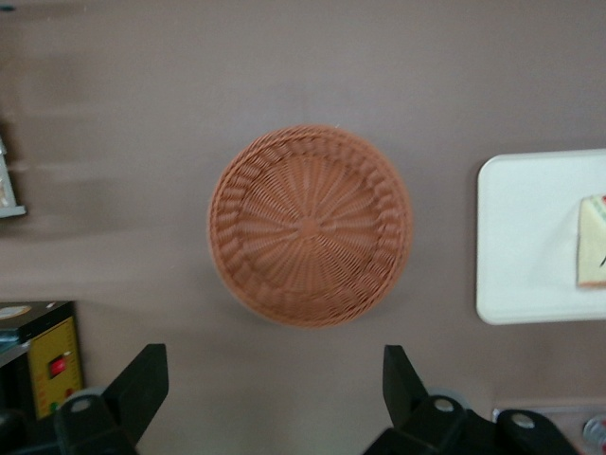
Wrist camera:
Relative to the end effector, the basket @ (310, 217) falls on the right.
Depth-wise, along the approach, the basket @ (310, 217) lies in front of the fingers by sixteen inches.
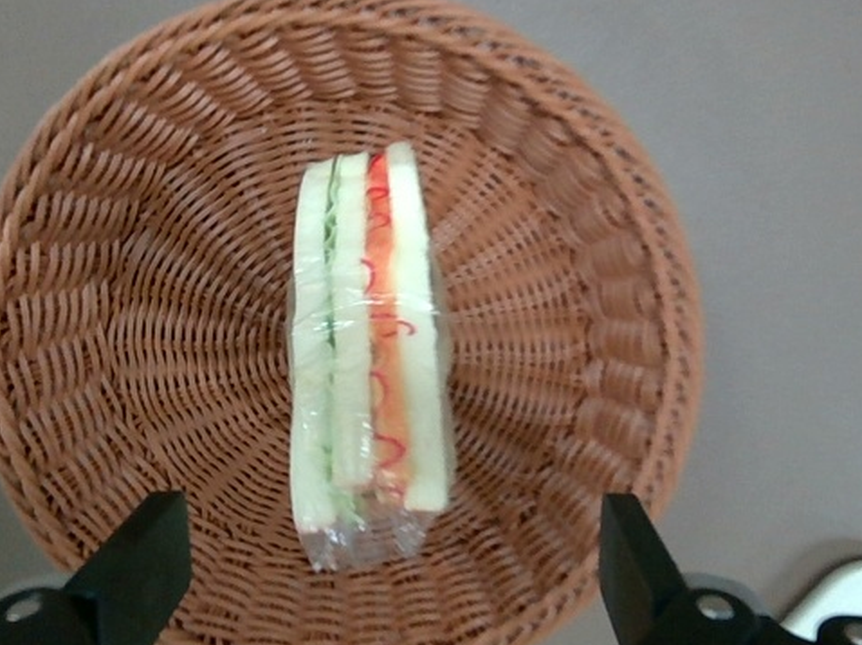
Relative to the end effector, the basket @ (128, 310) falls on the left.
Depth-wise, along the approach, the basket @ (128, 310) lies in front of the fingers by six inches.
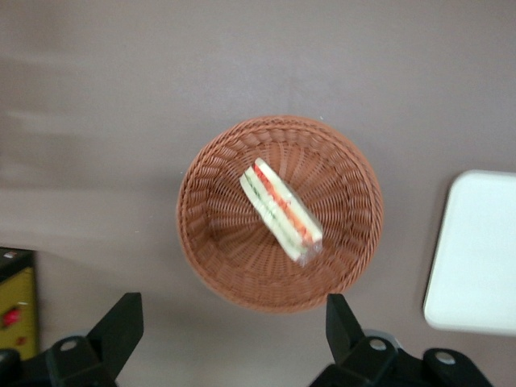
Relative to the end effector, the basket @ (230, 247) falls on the left.
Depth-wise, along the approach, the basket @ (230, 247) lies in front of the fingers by thirteen inches.
